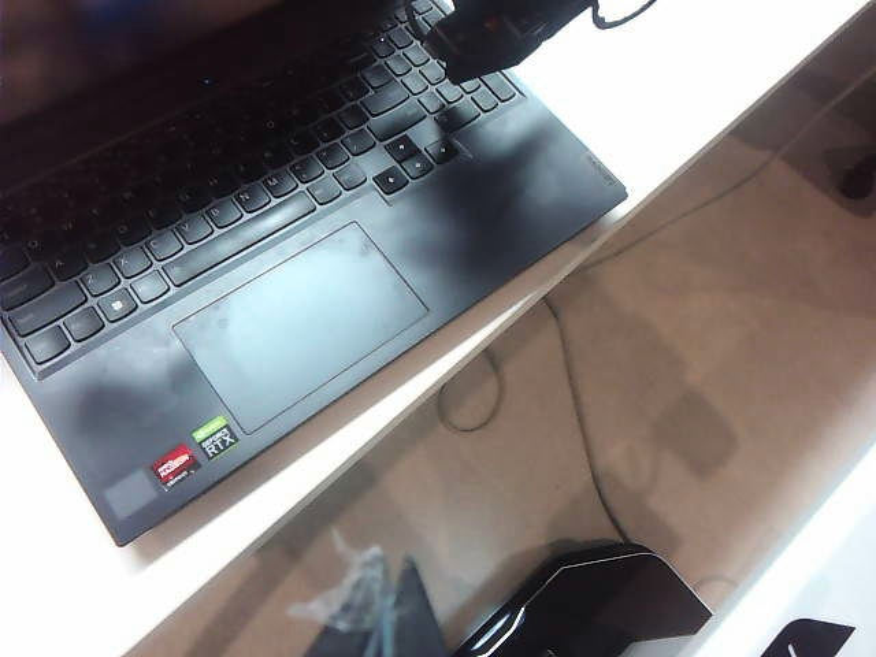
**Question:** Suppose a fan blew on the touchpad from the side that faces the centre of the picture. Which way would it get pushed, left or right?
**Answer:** Left

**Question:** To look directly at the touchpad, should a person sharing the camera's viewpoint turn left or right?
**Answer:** Left

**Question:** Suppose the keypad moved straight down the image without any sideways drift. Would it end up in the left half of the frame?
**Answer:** Yes

